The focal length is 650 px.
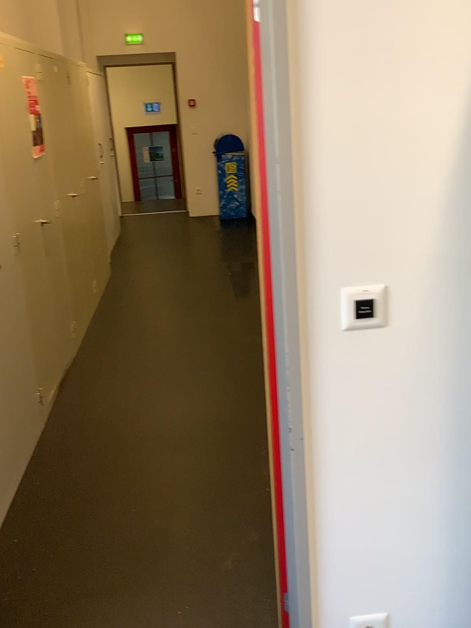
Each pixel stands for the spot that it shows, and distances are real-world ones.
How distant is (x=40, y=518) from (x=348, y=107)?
2097 mm

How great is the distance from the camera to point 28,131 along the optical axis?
3.37 meters

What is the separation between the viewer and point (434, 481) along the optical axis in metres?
1.45

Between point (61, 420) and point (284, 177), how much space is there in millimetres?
2517

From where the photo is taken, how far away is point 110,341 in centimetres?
443

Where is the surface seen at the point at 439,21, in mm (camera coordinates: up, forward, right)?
(527, 1137, 369)

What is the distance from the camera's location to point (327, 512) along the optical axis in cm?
146

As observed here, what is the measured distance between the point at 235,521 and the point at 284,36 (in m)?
1.90

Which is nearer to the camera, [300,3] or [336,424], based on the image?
[300,3]

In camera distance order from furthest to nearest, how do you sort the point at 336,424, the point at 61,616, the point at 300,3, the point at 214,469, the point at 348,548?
the point at 214,469 > the point at 61,616 > the point at 348,548 > the point at 336,424 > the point at 300,3

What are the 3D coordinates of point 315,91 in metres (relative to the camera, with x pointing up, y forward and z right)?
(0.41, 1.16, 0.15)

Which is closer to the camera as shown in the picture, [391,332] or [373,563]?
[391,332]

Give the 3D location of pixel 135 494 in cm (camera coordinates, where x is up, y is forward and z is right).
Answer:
(-74, 273, -41)

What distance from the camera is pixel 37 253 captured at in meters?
3.43

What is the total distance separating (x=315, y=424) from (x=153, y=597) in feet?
3.74

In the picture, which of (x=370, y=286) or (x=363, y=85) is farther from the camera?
(x=370, y=286)

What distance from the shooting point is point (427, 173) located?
1.23 meters

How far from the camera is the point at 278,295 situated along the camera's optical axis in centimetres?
145

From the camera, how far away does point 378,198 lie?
48.6 inches

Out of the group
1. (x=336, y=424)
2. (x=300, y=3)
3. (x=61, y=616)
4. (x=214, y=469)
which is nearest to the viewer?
(x=300, y=3)

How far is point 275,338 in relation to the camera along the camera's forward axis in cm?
151

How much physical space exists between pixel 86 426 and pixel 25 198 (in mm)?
1184

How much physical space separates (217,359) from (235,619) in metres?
2.08
